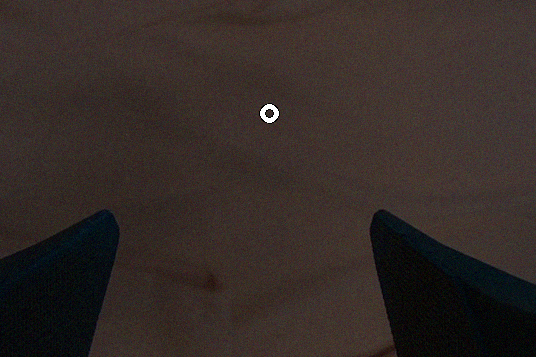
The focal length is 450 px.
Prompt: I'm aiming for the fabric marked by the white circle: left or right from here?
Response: right

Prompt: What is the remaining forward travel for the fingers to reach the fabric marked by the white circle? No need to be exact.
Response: 91 mm

